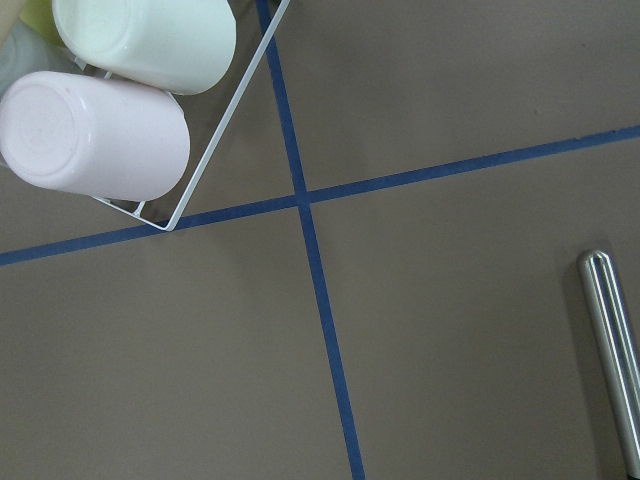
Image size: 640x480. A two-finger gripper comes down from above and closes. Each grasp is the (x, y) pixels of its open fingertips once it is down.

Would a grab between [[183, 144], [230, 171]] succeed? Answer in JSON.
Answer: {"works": true}

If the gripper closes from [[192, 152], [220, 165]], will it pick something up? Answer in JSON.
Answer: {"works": true}

